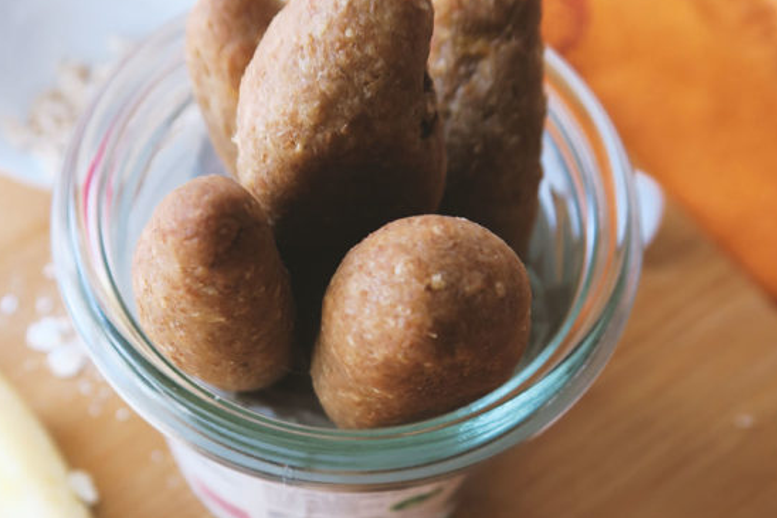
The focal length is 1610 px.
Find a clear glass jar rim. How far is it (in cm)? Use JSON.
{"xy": [329, 443], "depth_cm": 20.2}
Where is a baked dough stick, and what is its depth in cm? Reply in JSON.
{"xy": [489, 56], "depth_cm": 20.0}
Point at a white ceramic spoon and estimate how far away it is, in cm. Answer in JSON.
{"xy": [41, 19], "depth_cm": 30.3}
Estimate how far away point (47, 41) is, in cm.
30.4
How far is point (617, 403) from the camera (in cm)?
28.3
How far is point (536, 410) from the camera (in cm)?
21.0
